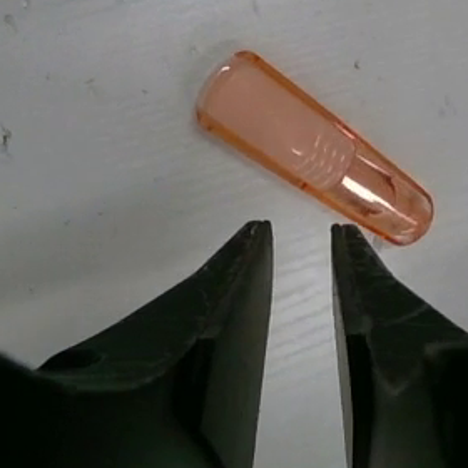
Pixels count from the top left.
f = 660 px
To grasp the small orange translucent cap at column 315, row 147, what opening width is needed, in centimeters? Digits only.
2.5
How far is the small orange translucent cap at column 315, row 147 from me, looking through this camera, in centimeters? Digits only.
19.9
